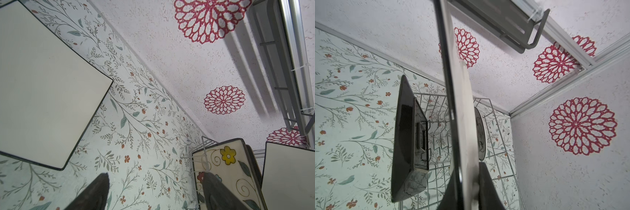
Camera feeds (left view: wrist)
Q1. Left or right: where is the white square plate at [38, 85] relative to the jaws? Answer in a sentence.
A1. To center on the white square plate at [38, 85], the arm must translate left.

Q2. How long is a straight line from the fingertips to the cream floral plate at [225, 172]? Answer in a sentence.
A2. The straight-line distance between the gripper tips and the cream floral plate at [225, 172] is 35.3cm.

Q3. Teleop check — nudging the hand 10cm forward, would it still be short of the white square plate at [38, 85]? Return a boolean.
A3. True

